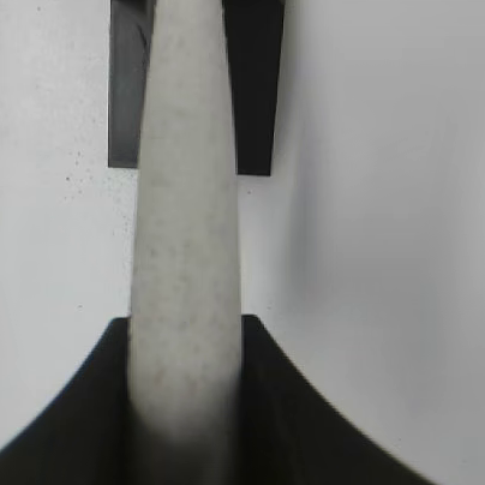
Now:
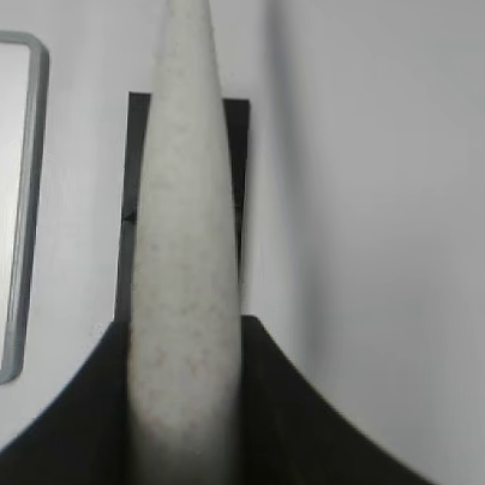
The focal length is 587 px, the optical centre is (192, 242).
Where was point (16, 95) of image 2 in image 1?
out of view
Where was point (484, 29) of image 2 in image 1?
out of view
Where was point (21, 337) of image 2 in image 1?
out of view
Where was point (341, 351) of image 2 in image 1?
[412, 185]
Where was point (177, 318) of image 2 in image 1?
moved
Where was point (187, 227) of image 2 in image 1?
moved
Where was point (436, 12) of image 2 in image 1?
out of view
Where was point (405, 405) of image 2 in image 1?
out of view
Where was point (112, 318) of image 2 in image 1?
[105, 143]
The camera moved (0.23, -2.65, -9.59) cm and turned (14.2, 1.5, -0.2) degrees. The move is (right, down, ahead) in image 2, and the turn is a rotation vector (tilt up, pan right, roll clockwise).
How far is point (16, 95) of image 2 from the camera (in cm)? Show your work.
Match in image 1: out of view, so can't triangulate
Estimated depth ≈ 38.0 cm
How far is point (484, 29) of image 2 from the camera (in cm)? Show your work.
Match in image 1: out of view, so can't triangulate
Estimated depth ≈ 38.8 cm
